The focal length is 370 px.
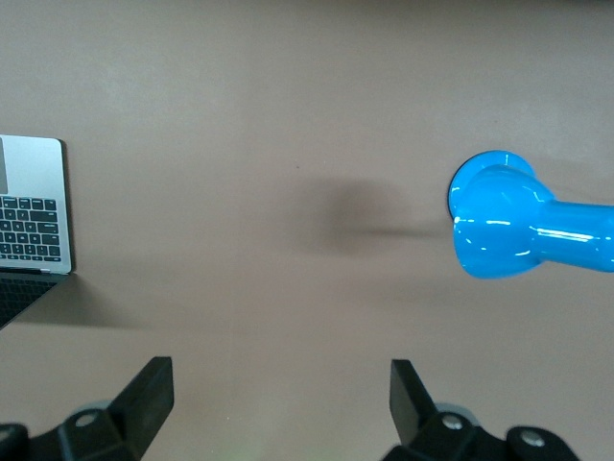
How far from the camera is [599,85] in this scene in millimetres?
556

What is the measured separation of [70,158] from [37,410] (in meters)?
0.46

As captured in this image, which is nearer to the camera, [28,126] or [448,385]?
[28,126]

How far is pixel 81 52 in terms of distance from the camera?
531 mm

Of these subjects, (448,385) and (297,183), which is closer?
(297,183)

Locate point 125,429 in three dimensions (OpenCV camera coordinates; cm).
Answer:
(-5.7, 6.1, 11.3)

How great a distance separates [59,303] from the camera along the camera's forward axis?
2.019 feet

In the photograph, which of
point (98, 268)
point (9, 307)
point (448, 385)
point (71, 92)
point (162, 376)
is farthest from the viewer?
point (448, 385)

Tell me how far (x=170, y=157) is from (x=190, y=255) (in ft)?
0.52

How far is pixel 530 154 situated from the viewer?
1.892 ft

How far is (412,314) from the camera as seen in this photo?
24.89 inches

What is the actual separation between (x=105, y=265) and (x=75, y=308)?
0.10m

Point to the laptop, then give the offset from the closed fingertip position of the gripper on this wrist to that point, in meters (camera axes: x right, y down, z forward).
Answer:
(32, 216), offset (-0.421, -0.084, 0.409)

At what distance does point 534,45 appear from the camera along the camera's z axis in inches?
21.34

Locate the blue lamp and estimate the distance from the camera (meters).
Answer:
(518, 226), 0.333 meters

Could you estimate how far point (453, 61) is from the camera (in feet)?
1.79

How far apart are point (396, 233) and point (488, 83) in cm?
26.4

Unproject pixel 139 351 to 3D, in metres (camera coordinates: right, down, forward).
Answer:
(-0.293, 0.205, 0.637)

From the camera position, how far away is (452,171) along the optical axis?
580 millimetres
